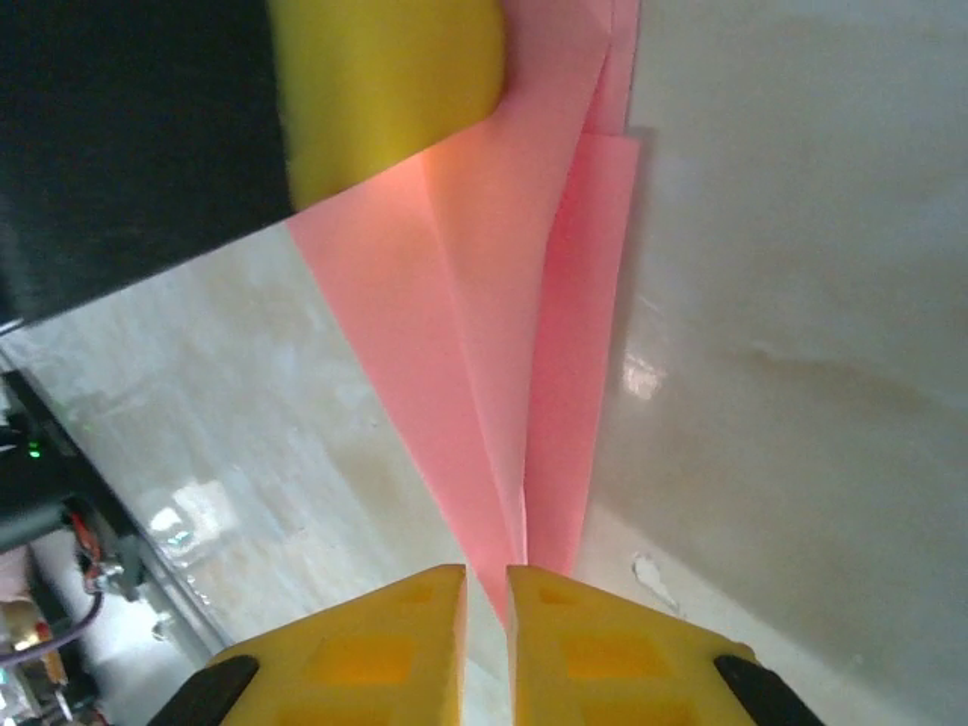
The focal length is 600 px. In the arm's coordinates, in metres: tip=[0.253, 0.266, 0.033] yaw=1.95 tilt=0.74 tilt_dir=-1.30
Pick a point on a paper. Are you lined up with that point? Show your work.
Paper: at (425, 256)
Where the gripper would land if lowered straight down: (569, 528)
Gap right in the image ≈ -0.036 m
Gap up in the image ≈ 0.045 m
Image right, in the arm's axes = (cos(yaw), sin(yaw)) = (cos(1.95), sin(1.95)) = (-0.370, 0.929)
Image up, in the arm's axes = (-sin(yaw), cos(yaw)) = (-0.929, -0.370)
Move = gap right · image right + gap up · image up = -0.036 · (-0.370, 0.929) + 0.045 · (-0.929, -0.370) = (-0.028, -0.050) m
New position = tip + move = (0.253, 0.266) + (-0.028, -0.050) = (0.225, 0.216) m
Length of the move = √((-0.028)² + (-0.050)²) = 0.057 m
Lined up (within 0.02 m)? 0.057 ≥ 0.02, so no
